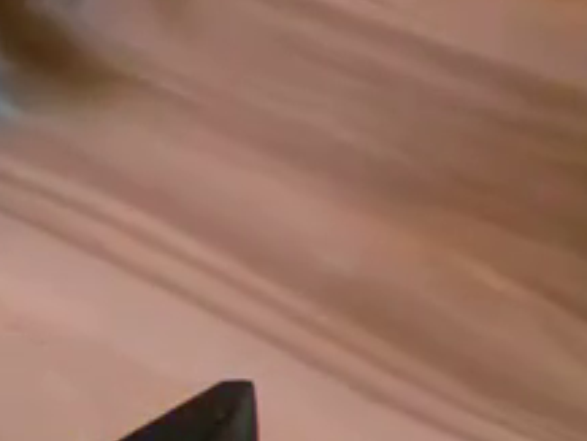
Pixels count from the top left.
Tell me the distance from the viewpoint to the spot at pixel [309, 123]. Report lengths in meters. 0.159 m
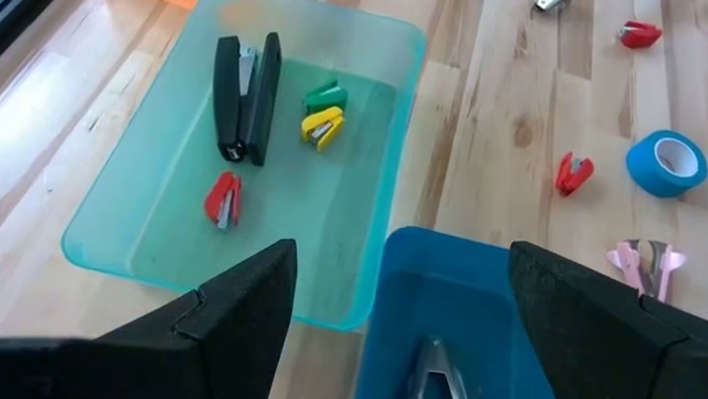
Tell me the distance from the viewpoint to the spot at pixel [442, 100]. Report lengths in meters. 0.394 m
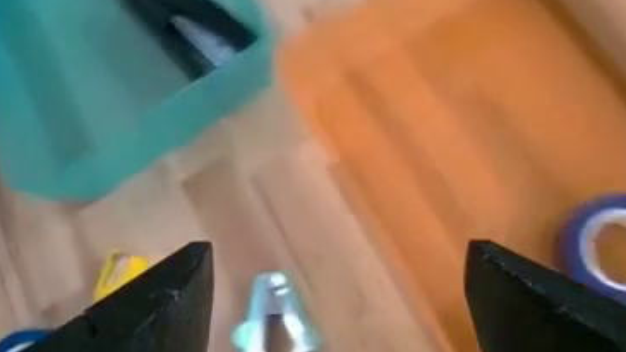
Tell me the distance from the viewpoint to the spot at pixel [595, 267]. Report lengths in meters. 0.311 m
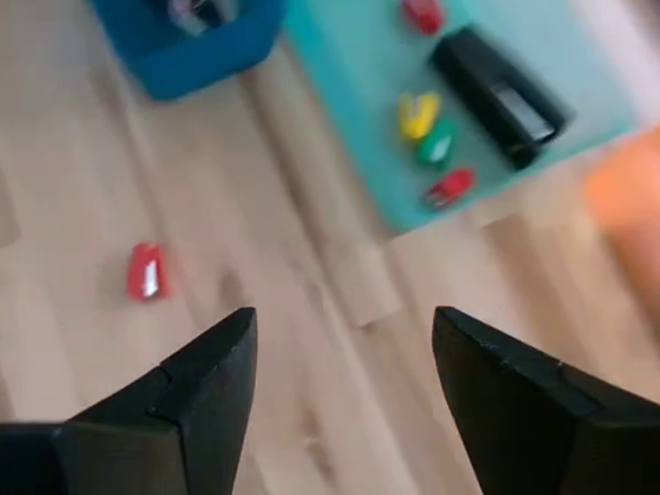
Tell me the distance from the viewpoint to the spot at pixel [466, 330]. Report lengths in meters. 0.091 m
